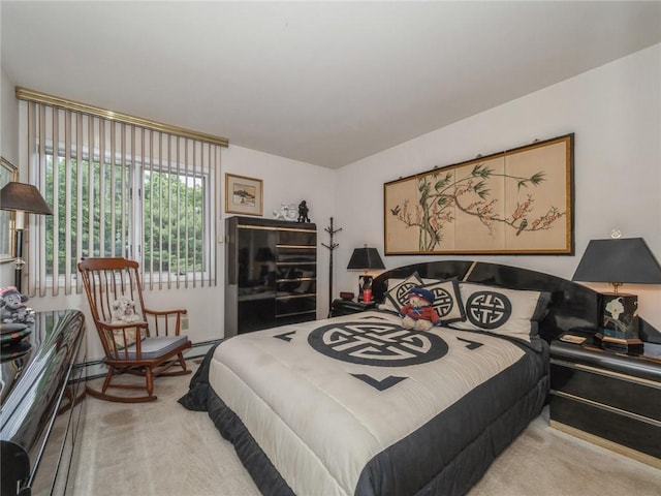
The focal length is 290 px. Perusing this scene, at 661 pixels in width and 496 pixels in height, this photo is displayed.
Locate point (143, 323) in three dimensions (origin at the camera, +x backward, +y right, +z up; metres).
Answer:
(-2.29, -1.47, -0.59)

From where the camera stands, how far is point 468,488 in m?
1.41

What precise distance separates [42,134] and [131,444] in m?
2.76

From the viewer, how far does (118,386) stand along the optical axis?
7.98 feet

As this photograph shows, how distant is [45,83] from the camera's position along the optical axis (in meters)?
2.42

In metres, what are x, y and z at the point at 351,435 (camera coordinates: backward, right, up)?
(-1.10, 0.08, -0.70)

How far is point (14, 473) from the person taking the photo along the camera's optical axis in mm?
640

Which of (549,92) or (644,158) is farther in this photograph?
(549,92)

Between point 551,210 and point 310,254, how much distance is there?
2.77 m

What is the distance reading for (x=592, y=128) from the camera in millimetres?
2275

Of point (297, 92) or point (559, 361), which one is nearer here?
point (559, 361)

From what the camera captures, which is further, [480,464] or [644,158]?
[644,158]

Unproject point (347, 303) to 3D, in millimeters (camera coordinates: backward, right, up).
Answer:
(-3627, 211, -685)

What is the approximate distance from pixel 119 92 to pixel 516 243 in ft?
12.4

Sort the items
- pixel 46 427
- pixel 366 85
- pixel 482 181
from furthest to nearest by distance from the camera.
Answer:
pixel 482 181
pixel 366 85
pixel 46 427

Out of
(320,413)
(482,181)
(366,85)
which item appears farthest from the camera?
(482,181)

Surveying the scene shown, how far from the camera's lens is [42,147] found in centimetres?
265

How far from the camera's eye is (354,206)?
4449 millimetres

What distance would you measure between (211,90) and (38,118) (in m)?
1.60

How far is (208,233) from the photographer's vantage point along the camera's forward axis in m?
3.61

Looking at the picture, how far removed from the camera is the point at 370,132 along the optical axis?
339 centimetres

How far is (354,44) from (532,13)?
3.46ft

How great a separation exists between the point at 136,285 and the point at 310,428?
2.74 meters
